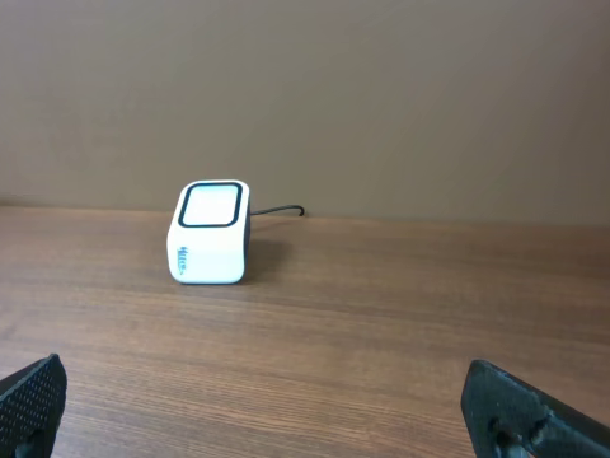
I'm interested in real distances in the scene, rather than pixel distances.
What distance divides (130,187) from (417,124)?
469 millimetres

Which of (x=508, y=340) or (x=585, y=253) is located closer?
(x=508, y=340)

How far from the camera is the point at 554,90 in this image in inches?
21.00

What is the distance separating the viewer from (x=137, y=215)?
26.48 inches

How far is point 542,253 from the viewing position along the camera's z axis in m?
0.53

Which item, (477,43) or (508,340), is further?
(477,43)

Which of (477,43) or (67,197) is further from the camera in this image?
(67,197)

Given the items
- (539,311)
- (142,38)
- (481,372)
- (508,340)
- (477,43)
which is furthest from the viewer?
(142,38)

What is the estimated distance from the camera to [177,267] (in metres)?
0.47

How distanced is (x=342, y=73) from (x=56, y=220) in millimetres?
520

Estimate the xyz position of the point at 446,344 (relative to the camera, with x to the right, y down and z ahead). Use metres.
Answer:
(0.126, 0.104, 0.385)

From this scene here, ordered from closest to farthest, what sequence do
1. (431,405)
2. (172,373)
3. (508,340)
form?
(431,405), (172,373), (508,340)

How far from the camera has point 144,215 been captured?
67.2cm

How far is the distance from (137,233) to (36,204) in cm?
28.2

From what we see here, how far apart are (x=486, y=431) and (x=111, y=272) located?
0.51m

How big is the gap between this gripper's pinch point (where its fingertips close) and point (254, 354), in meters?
0.29

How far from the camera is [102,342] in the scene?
38.5 cm

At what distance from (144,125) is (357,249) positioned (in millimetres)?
383

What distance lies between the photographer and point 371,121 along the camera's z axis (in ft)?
1.90

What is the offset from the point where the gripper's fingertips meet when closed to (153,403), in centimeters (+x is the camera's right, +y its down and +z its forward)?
(-11.2, 10.6, 22.6)

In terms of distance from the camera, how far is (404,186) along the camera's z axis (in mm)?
614

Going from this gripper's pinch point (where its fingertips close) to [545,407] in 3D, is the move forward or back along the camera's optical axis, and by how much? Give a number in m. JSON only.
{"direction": "back", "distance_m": 0.020}

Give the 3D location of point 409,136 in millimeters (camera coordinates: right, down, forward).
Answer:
(142, -127, 582)

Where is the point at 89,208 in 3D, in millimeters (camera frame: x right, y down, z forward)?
(-391, -38, 711)

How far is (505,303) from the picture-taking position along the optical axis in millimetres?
441

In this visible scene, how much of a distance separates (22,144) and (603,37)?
0.86 metres

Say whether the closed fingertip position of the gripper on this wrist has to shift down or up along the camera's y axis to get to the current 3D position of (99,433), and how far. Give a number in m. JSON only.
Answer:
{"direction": "down", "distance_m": 0.119}
